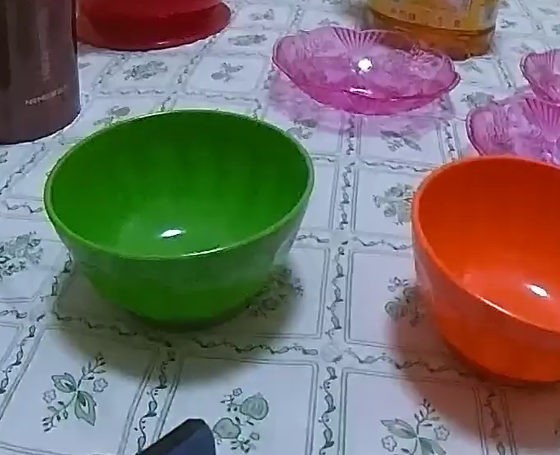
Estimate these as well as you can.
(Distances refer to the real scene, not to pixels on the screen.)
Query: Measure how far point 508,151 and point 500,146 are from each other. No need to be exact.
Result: I'd say 0.01 m.
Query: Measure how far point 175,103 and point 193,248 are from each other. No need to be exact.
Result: I'd say 0.22 m.
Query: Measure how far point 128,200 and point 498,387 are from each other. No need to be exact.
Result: I'd say 0.25 m.
